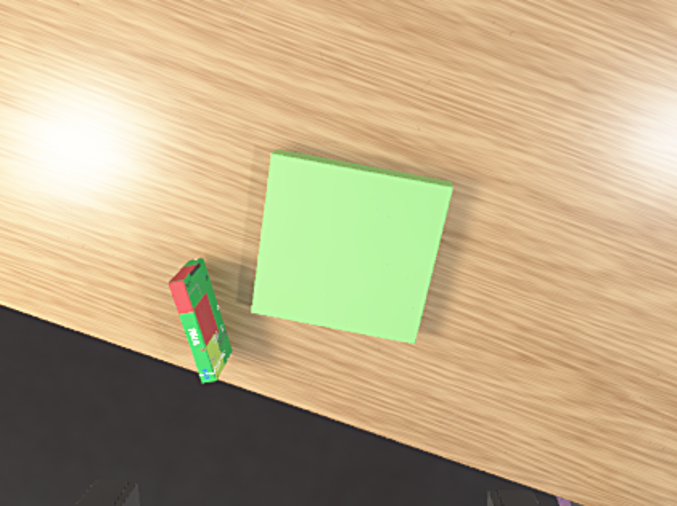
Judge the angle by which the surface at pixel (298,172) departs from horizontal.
~0 deg
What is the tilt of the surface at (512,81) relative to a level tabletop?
~0 deg
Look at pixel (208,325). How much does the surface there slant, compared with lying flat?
~90 deg
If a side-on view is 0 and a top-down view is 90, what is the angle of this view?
~71 deg
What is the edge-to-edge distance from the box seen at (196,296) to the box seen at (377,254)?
~33 mm
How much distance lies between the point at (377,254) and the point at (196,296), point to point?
~145 mm
